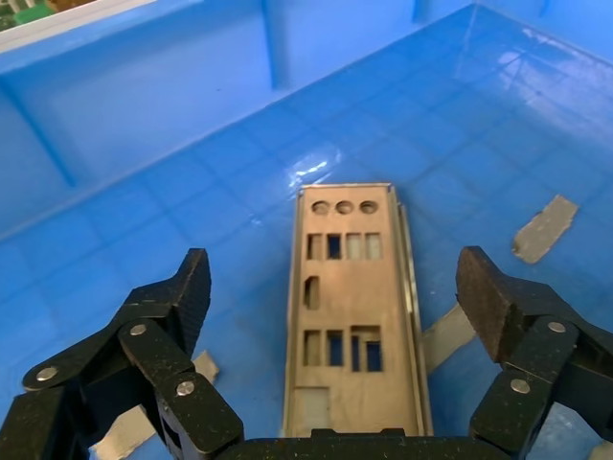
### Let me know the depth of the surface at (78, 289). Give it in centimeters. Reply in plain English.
In this image, the depth of the surface at (78, 289) is roughly 18.7cm.

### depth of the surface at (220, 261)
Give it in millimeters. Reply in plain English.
From the viewpoint of this photo, the surface at (220, 261) is 194mm away.

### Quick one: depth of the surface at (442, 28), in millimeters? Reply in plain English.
The surface at (442, 28) sits 303mm from the camera.

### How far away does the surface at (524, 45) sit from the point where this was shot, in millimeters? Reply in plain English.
The surface at (524, 45) sits 287mm from the camera.

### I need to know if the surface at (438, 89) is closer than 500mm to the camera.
Yes

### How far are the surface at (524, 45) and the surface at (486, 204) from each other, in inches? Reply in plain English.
The vector from the surface at (524, 45) to the surface at (486, 204) has a length of 6.0in.

